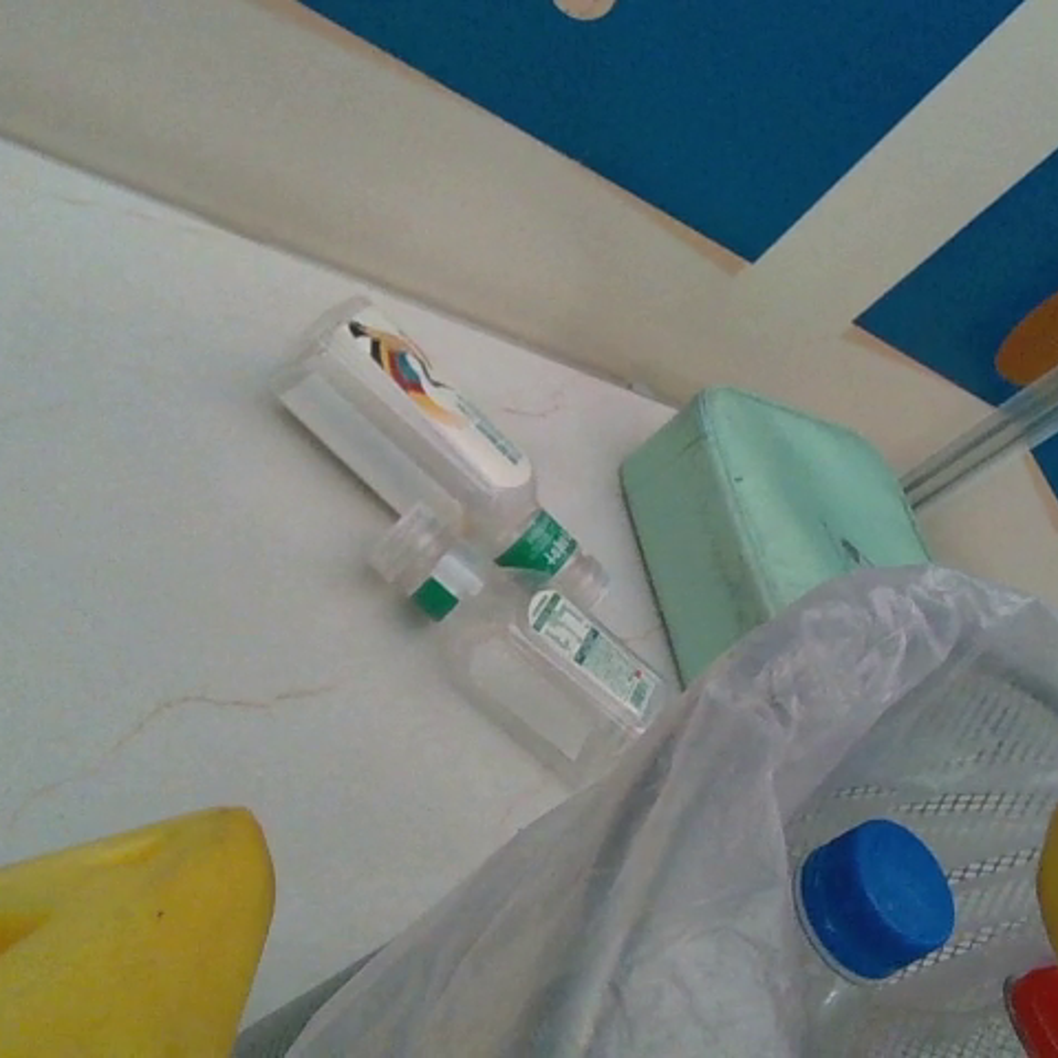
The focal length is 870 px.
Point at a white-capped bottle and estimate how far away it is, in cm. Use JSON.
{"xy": [527, 651], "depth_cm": 40.8}
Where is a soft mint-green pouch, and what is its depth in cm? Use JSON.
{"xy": [757, 501], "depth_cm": 54.7}
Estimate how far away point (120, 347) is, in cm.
41.1
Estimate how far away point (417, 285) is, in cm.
59.7
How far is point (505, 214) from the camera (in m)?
0.566
